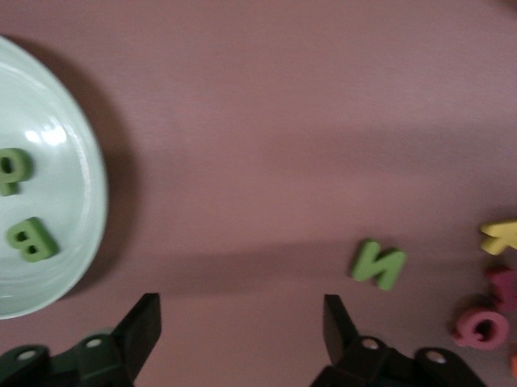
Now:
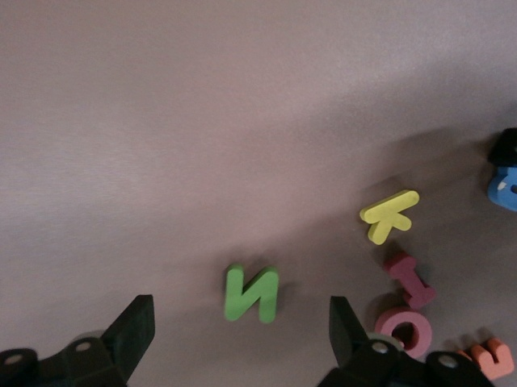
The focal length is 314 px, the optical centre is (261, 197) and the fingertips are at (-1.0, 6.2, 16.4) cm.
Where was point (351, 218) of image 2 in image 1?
[473, 227]
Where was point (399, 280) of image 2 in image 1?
[497, 286]
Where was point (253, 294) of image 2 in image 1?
[381, 265]
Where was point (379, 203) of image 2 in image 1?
[503, 222]
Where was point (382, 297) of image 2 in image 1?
[474, 295]
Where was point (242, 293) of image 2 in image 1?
[373, 262]
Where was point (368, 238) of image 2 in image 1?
[481, 247]
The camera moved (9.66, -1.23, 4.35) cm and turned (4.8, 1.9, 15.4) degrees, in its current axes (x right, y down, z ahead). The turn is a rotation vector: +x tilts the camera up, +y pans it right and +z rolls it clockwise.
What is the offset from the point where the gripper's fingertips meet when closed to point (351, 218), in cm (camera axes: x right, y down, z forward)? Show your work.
Same point in image 1: (473, 227)
Lens distortion: small
With the camera's turn undone = (473, 227) rotated by (-4.8, -1.9, -15.4) degrees = (463, 197)
Shift in x = 463 − 351 = 112 px
Pixels from centre = 463 − 261 = 202 px
Depth = (focal length × move right − pixels from centre × move ahead) / shift = (314 × 9.66 − 202 × 4.35) / 112 = (3033.24 − 878.7) / 112 = 2154.54 / 112 = 19.2 cm
Right of the camera = (x − centre x) × depth / focal length = (351 − 261) × 19.2 / 314 = 5.5 cm
Down from the camera = (y − centre y) × depth / focal length = (218 − 197) × 19.2 / 314 = 1.3 cm
Offset = (right, down, depth) − fingertips = (5.5, 1.3, 19.2) − (-1.0, 6.2, 16.4) = (6.5, -4.9, 2.8) cm
Is that point where the fingertips would close? no
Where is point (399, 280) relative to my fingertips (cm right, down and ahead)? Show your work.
Same point in image 1: (497, 286)
Lens distortion: small
With the camera's turn undone = (497, 286) rotated by (-4.8, -1.9, -15.4) degrees = (504, 247)
Shift in x = 504 − 399 = 105 px
Pixels from centre = 504 − 261 = 243 px
Depth = (focal length × move right − pixels from centre × move ahead) / shift = (314 × 9.66 − 243 × 4.35) / 105 = (3033.24 − 1057.05) / 105 = 1976.19 / 105 = 18.8 cm
Right of the camera = (x − centre x) × depth / focal length = (399 − 261) × 18.8 / 314 = 8.3 cm
Down from the camera = (y − centre y) × depth / focal length = (280 − 197) × 18.8 / 314 = 5.0 cm
Offset = (right, down, depth) − fingertips = (8.3, 5.0, 18.8) − (-1.0, 6.2, 16.4) = (9.3, -1.2, 2.4) cm
Is that point where the fingertips would close? no
